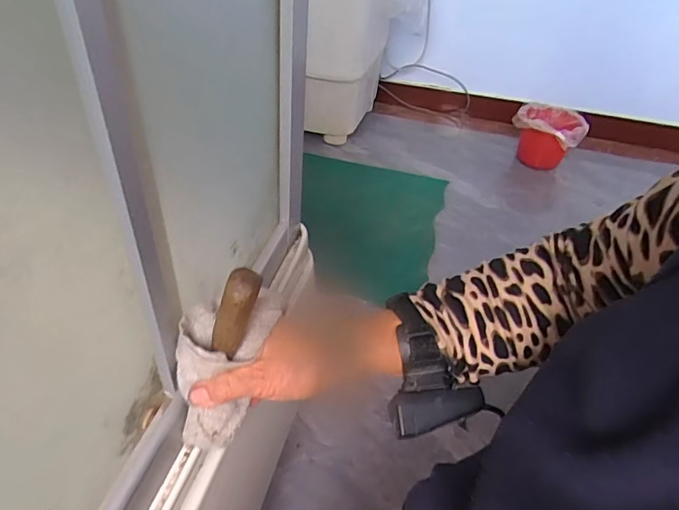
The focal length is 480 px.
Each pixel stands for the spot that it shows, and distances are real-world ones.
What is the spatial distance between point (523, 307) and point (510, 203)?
126.3cm

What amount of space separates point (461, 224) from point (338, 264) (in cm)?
39.1

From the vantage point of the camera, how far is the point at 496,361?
0.380 metres

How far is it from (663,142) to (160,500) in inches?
76.05

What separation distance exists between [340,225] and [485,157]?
626 mm

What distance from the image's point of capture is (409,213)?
1444 mm

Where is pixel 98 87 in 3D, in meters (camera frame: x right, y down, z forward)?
(-0.112, -0.078, 0.214)

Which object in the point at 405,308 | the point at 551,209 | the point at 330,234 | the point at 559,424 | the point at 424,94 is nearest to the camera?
the point at 559,424

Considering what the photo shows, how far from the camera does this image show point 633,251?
0.973 ft

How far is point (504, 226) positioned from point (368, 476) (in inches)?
34.73

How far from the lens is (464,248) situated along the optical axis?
1.384m

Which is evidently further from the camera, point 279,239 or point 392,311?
point 279,239

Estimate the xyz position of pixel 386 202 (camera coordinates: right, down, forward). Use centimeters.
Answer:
(14.0, -16.2, 146.9)

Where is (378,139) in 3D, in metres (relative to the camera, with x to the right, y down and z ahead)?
(0.139, -0.425, 1.749)

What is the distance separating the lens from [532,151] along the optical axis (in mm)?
1627

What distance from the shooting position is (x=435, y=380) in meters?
0.384

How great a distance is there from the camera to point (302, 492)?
83.6 centimetres

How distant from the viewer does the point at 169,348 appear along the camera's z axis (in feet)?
1.167

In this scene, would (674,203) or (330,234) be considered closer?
(674,203)

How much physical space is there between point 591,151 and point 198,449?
173.4 cm

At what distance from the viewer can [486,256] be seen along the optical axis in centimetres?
139.6

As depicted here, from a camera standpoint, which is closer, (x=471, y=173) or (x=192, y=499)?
(x=192, y=499)

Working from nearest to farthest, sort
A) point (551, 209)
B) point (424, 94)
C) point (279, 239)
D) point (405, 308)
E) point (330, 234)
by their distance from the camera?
point (405, 308) → point (279, 239) → point (330, 234) → point (551, 209) → point (424, 94)
